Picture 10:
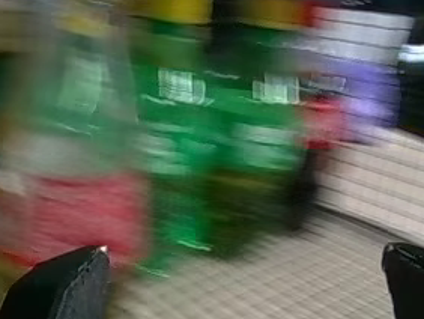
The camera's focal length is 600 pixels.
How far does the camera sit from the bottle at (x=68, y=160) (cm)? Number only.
18.7
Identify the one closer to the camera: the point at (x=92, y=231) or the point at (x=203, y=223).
point at (x=92, y=231)
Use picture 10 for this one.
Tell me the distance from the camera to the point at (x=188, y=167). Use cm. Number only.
31.8
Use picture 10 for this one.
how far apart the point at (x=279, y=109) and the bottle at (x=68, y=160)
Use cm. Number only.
18.2
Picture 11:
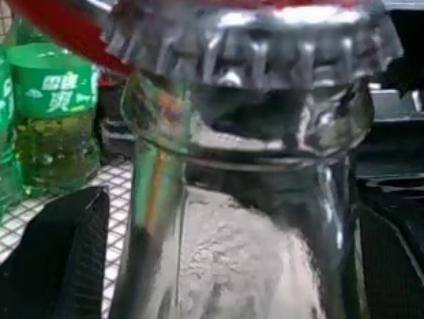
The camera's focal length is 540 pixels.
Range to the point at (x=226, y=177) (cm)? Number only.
6.9
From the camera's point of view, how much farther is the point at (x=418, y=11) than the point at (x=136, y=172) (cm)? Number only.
3.6
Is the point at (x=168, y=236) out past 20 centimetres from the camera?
no
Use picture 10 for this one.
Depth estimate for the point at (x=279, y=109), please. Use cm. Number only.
34.7
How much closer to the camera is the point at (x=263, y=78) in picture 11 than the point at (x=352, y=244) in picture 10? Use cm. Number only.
36.7
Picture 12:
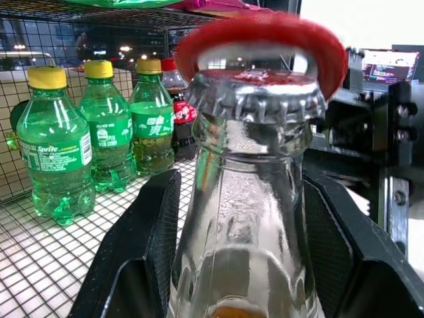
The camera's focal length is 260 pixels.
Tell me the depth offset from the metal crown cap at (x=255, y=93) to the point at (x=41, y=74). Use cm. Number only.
17.3
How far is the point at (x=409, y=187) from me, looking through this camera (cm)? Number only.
11.0
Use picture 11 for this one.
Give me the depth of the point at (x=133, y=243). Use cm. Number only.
7.6
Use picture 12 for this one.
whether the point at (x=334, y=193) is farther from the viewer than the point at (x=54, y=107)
no
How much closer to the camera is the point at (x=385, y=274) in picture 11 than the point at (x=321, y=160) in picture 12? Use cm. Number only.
4.3
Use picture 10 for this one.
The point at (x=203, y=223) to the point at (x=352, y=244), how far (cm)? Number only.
12.7
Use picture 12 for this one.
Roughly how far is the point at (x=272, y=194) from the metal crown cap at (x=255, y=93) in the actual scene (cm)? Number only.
2.9
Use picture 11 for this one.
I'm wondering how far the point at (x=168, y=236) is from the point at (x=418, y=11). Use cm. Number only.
7.4
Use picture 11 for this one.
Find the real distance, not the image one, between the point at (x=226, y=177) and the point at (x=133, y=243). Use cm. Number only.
1.7
